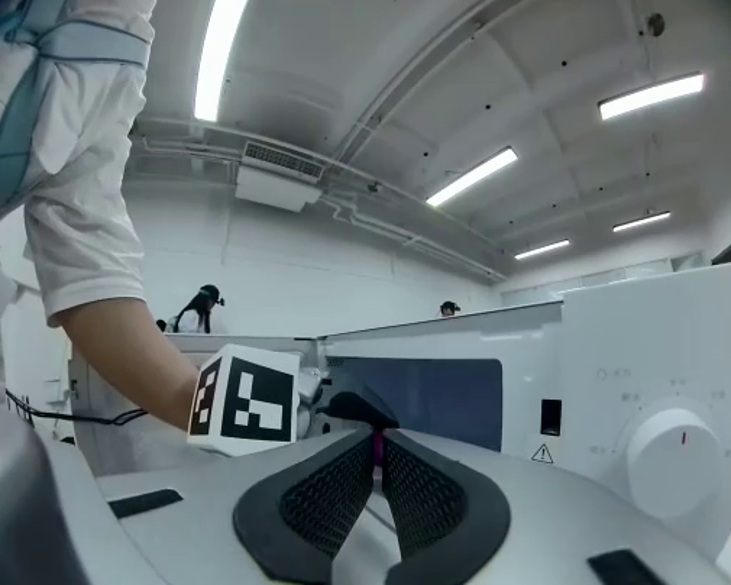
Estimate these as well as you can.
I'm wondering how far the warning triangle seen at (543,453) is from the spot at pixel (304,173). 274 cm
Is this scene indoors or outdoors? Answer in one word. Indoors
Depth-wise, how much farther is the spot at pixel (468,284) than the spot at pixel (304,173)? 262 cm
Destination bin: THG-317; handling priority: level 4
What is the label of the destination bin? THG-317
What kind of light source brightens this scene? Bright ceiling strip lights
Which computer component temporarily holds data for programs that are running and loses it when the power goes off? RAM
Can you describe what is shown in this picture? A gripper with black fingers is in front of a white appliance with a round dial, while a person in a white short-sleeved top reaches in from the left beside a cube with black-and-white markers.
